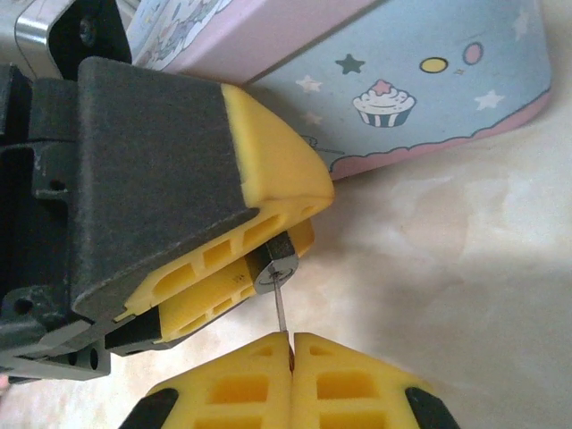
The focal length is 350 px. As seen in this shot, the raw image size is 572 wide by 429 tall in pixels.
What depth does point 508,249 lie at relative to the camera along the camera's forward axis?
9.8 cm

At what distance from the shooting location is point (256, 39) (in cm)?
8.8

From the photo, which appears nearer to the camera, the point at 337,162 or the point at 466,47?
the point at 466,47

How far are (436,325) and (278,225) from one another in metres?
0.057

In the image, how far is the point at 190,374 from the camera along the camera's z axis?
69 mm

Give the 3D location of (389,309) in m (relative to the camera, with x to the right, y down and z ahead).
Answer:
(0.034, 0.030, 0.115)

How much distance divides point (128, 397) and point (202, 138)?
0.179 meters

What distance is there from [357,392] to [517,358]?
0.153 ft

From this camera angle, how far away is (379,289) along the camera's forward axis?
120 millimetres

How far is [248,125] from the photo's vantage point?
88 millimetres

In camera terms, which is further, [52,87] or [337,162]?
[337,162]

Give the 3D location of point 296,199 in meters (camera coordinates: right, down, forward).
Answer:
(0.002, -0.005, 0.087)

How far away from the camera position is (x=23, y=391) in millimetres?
308

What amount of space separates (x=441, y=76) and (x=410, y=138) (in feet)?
0.082

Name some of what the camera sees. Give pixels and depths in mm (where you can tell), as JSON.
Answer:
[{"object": "thin grey key", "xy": [280, 312]}, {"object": "padlock", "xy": [275, 264], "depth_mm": 107}, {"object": "tin", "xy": [429, 79], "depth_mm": 94}]

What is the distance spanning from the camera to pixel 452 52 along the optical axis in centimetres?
8.6

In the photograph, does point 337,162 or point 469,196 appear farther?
point 337,162

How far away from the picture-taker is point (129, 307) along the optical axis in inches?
3.06
